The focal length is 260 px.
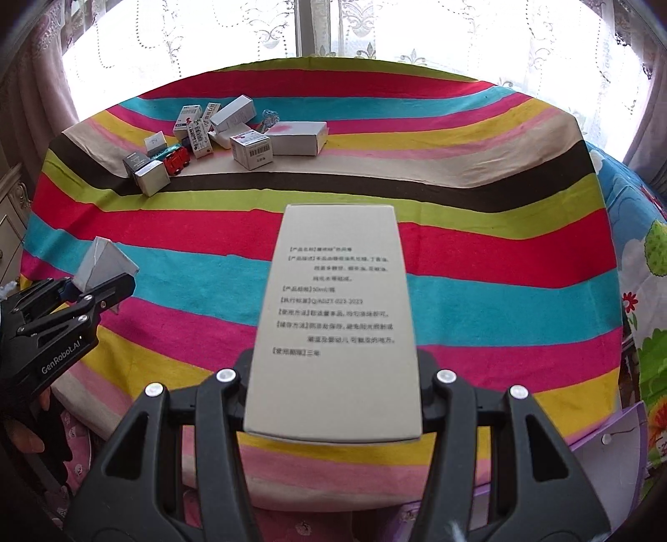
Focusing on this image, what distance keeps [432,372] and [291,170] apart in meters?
0.314

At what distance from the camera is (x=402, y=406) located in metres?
0.062

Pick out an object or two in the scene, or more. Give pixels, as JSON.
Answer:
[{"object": "silver box", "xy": [102, 267]}, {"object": "cartoon-print cloth", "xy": [642, 292]}]

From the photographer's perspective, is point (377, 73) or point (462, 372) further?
point (377, 73)

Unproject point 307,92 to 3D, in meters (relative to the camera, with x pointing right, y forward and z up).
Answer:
(-0.058, 0.423, 0.329)

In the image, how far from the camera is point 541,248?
22.3 centimetres

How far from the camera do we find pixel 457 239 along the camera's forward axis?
242 mm

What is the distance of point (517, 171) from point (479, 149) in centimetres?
7.3

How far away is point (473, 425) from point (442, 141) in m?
0.392

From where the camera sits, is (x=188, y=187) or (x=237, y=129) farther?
(x=237, y=129)

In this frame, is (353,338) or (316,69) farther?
(316,69)

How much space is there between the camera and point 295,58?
0.404 m

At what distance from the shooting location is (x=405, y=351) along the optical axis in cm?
7.3

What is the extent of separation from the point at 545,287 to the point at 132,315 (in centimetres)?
40.8

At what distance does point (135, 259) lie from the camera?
0.226 m

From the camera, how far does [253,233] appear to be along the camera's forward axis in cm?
24.7

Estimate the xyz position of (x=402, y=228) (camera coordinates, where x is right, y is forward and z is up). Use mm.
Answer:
(66, 251, 32)

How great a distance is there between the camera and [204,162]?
368 mm
